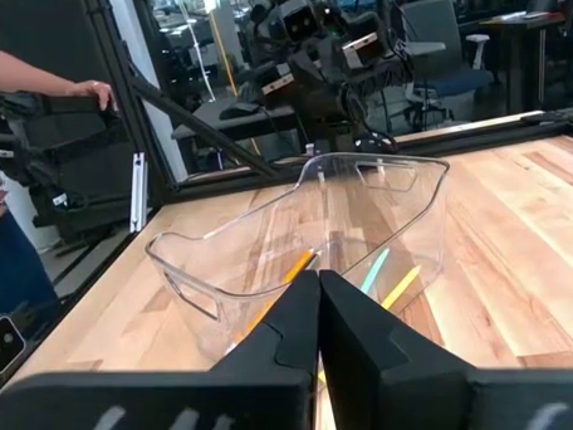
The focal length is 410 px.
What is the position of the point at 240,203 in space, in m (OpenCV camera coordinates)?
(-0.080, -0.021, 0.709)

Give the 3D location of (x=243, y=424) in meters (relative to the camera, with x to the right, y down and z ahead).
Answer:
(-0.004, 0.018, 0.035)

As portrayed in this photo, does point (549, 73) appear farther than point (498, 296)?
Yes

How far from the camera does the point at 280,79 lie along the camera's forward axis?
572mm

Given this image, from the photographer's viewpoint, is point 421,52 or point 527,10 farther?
point 527,10

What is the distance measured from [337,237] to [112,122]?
26.26 inches

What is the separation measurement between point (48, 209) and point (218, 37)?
3.062 meters

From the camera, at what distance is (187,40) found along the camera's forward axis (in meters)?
3.503

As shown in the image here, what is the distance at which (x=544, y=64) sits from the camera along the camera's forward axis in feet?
10.989

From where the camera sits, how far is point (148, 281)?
1.676ft

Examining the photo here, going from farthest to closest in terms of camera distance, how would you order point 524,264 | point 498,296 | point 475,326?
point 524,264
point 498,296
point 475,326

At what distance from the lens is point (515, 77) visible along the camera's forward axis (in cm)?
248.0

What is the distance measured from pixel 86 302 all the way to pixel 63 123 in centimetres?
49.2

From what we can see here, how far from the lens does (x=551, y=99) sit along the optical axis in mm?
3463

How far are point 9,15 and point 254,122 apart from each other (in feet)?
8.357

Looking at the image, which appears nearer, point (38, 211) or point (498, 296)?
point (498, 296)

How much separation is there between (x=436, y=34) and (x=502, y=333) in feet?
11.494

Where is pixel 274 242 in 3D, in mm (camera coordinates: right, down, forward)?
(-16, 36, 539)

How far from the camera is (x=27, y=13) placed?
9.036 feet

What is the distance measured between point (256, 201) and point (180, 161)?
0.219 m

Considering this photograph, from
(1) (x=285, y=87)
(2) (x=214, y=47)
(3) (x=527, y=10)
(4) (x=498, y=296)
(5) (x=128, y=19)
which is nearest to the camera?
(4) (x=498, y=296)

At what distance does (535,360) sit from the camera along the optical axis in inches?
11.33

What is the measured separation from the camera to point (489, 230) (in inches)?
18.12
